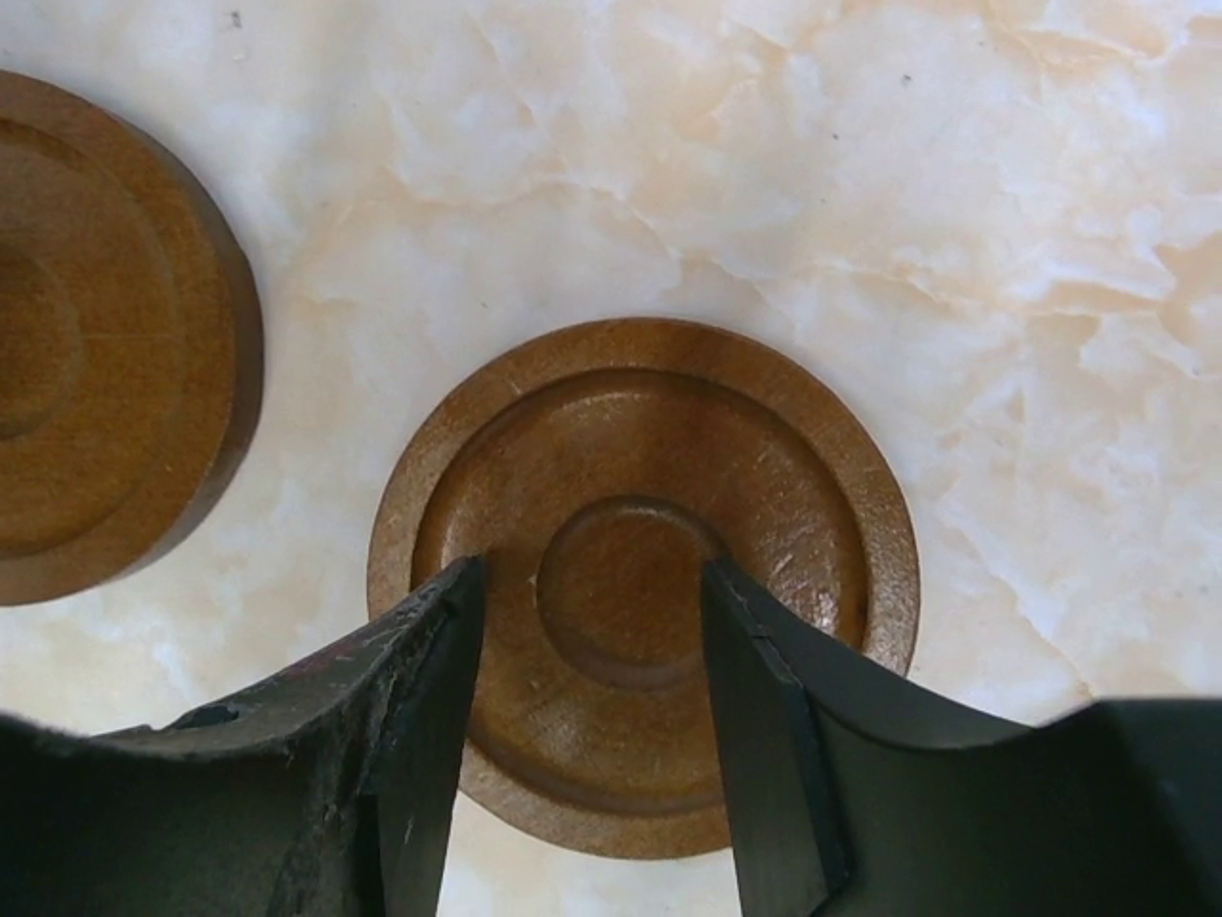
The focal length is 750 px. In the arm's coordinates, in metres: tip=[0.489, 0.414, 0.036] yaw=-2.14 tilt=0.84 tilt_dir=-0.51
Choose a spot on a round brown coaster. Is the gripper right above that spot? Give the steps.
Round brown coaster: pixel (128, 304)
Going straight down, the gripper lands at: (593, 563)
Offset right in the picture ≈ -0.095 m
Offset up in the picture ≈ 0.052 m
Picture right, in the arm's axes = (cos(yaw), sin(yaw)) = (cos(-2.14), sin(-2.14)) = (-0.539, -0.842)
Picture up, in the arm's axes = (-sin(yaw), cos(yaw)) = (0.842, -0.539)
Move = offset right × picture right + offset up × picture up = -0.095 × (-0.539, -0.842) + 0.052 × (0.842, -0.539) = (0.095, 0.052) m
New position = tip + move = (0.489, 0.414) + (0.095, 0.052) = (0.584, 0.466) m
Length of the move = √(0.095² + 0.052²) = 0.108 m
Lined up (within 0.02 m)? 0.108 ≥ 0.02, so no
